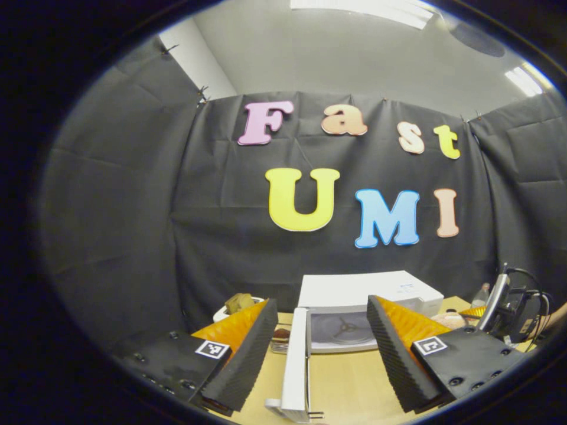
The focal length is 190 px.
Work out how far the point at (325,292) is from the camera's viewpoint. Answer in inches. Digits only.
20.0
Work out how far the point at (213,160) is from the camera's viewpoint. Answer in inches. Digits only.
35.3
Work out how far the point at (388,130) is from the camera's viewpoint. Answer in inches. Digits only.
33.9
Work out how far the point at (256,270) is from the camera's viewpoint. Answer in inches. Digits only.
32.1
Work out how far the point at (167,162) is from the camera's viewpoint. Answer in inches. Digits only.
30.2
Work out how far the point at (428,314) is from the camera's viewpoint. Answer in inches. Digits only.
13.6
